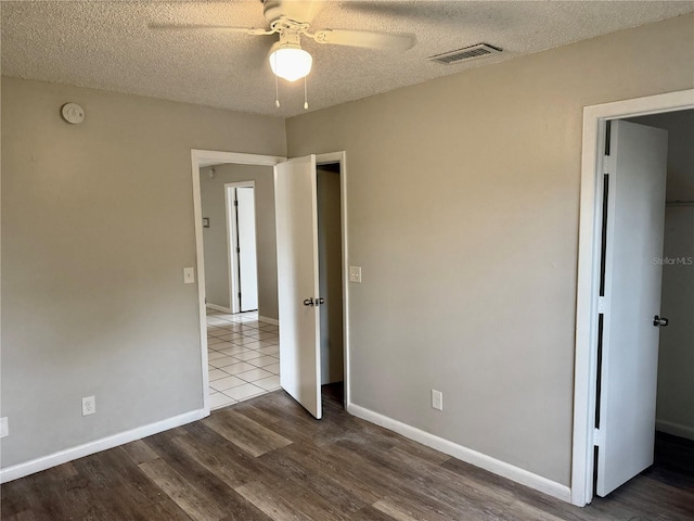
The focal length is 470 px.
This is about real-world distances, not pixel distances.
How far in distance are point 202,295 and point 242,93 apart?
1.53 m

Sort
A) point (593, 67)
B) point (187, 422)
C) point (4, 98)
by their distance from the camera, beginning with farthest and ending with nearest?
point (187, 422) → point (4, 98) → point (593, 67)

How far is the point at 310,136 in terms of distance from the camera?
387cm

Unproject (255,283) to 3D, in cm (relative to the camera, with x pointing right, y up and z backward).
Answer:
(-152, -39, -780)

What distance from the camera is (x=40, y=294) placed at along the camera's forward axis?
9.52ft

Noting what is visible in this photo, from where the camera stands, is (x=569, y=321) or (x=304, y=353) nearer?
(x=569, y=321)

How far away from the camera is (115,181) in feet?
10.4

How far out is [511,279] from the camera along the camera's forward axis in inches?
106

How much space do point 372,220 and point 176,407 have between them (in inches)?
80.3

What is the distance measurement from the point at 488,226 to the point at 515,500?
1.52 metres

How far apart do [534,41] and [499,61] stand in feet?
1.00

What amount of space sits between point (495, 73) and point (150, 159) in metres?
2.35

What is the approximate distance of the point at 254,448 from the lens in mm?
3213

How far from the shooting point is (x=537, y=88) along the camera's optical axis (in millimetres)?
2508

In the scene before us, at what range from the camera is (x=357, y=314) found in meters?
3.63

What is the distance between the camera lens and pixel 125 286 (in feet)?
10.7

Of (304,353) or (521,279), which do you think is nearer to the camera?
(521,279)

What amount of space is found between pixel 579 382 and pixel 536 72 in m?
1.65

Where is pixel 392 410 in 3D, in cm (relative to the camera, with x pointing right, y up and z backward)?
(33, -110, -346)

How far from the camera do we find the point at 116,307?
3223 mm

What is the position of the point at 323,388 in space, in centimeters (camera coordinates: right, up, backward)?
(-22, -118, -436)

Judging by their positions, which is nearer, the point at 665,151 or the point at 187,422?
the point at 665,151

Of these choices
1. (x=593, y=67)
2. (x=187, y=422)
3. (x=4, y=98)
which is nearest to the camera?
(x=593, y=67)
